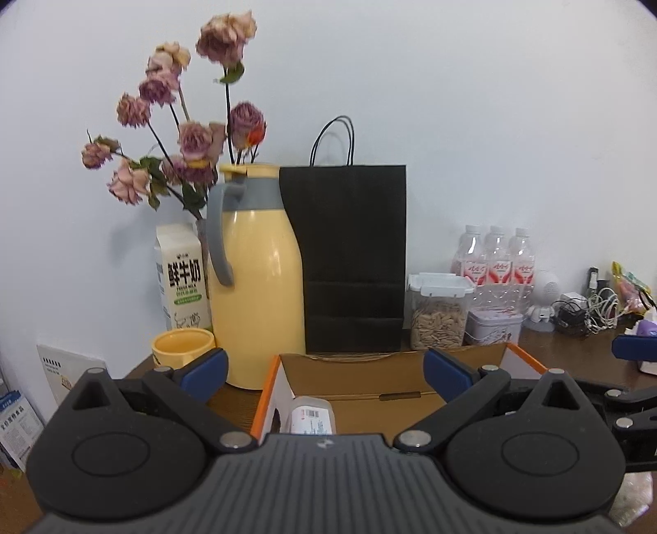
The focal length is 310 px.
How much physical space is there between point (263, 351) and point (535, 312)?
1.991 ft

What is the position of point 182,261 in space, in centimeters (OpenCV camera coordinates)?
(-24.2, -2.1, 47.5)

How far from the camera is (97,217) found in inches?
25.43

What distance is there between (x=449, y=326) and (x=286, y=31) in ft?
2.35

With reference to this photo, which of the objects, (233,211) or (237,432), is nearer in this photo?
(237,432)

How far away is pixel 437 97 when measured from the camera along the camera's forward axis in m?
0.55

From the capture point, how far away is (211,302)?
1.359ft

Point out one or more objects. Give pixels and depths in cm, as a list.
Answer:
- flat white plastic case [313, 415]: 26.3 cm
- glossy yellow jug [258, 279]: 38.9 cm

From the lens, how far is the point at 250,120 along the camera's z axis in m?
0.41

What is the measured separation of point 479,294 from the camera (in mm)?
580

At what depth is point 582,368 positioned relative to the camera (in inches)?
15.33

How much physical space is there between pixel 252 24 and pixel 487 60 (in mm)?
555

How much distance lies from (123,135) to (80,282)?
43.9cm

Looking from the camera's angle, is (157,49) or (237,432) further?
(157,49)

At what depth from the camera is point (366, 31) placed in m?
0.53

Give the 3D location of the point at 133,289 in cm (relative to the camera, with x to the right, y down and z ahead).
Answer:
(-49.8, 3.9, 67.8)

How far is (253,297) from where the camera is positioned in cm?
39.0

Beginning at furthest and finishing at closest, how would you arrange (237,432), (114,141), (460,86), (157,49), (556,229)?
(556,229) > (460,86) > (114,141) > (157,49) > (237,432)
